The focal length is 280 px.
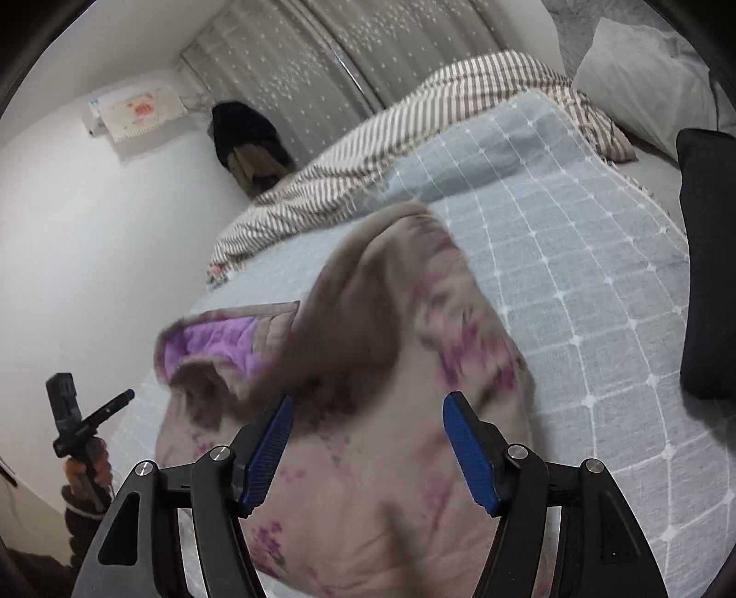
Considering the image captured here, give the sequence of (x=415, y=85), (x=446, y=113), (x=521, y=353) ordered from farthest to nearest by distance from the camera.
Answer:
(x=415, y=85), (x=446, y=113), (x=521, y=353)

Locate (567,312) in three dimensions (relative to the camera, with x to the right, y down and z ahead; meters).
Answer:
(0.212, -0.008, 0.251)

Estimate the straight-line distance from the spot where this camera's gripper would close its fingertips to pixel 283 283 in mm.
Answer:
650

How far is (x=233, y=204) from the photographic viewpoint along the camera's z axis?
2035 mm

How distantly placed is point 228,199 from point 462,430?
248.2 cm

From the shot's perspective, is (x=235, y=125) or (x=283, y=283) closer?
(x=283, y=283)

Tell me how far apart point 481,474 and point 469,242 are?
429mm

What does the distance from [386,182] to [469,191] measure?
224mm

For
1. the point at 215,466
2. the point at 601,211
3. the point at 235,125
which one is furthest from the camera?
the point at 235,125

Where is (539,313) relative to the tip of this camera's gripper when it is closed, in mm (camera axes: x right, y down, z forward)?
(185, -44, 143)

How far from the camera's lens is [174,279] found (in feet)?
4.961

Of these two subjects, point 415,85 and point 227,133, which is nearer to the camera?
point 415,85

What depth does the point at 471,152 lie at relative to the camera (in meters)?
0.541

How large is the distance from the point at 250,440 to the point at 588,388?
25.4cm

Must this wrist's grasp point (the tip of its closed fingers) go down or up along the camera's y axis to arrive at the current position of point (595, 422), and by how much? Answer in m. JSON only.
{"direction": "down", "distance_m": 0.047}

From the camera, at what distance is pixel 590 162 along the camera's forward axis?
15.14 inches

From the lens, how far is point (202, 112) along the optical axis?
68.60 inches

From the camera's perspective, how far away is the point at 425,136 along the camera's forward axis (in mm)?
613

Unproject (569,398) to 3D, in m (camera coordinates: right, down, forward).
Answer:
(0.172, 0.067, 0.194)

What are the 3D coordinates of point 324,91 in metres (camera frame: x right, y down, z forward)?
(-0.355, -1.783, 1.666)

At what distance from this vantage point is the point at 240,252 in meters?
1.121

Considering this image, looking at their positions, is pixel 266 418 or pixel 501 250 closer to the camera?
pixel 266 418

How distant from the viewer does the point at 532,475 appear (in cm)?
6.1

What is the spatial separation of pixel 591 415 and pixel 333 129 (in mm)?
2389

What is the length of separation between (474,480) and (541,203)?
494mm

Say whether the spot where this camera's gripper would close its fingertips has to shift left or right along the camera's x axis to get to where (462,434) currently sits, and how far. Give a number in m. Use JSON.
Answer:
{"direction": "right", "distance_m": 0.032}

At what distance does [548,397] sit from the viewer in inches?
8.14
